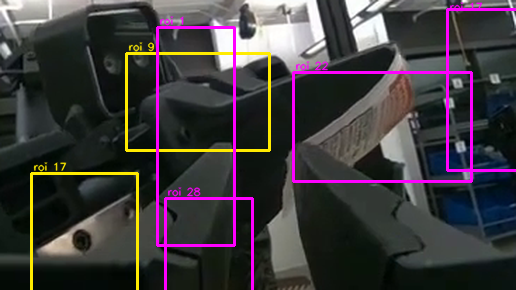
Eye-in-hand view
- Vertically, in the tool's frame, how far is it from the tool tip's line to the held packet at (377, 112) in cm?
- 0.2 cm up
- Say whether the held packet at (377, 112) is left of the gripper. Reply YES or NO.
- NO
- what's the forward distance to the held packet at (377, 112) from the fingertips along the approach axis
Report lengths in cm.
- Roughly 2.8 cm
